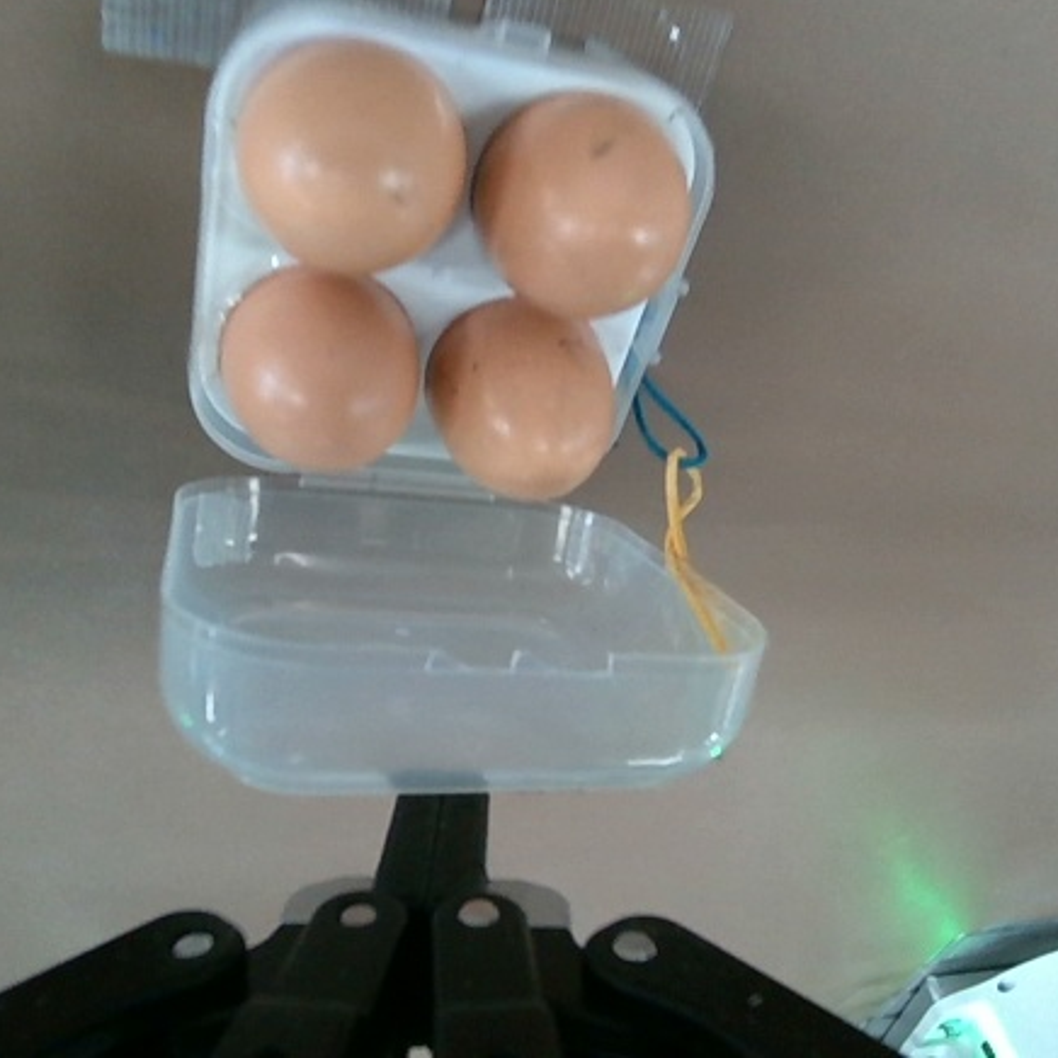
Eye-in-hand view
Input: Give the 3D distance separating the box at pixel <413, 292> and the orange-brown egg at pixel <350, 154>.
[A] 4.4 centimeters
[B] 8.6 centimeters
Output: A
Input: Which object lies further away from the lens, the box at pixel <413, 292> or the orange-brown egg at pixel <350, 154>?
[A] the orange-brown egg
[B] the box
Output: B
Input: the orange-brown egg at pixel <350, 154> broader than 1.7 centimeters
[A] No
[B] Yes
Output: B
